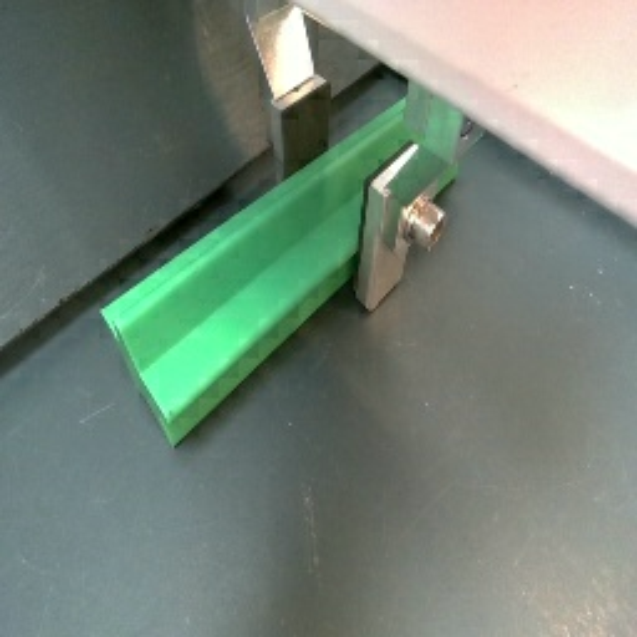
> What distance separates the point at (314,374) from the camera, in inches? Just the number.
4.9
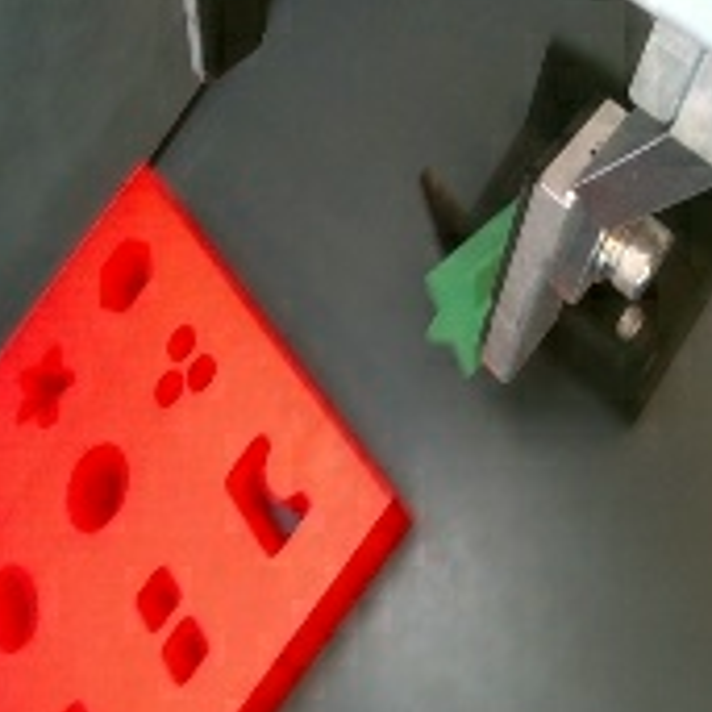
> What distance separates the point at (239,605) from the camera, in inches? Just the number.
12.4
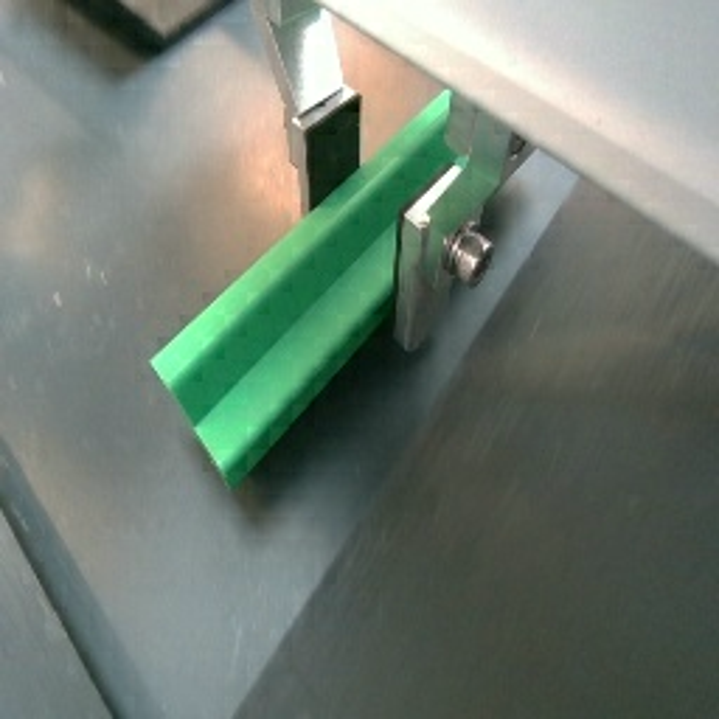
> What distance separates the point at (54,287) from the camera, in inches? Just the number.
6.6
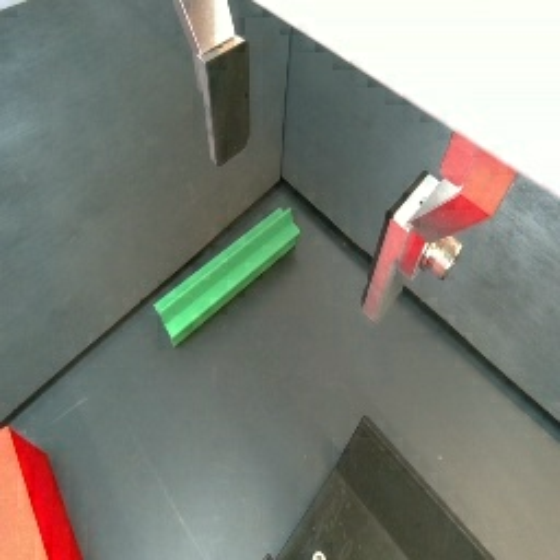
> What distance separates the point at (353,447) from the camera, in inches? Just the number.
10.0
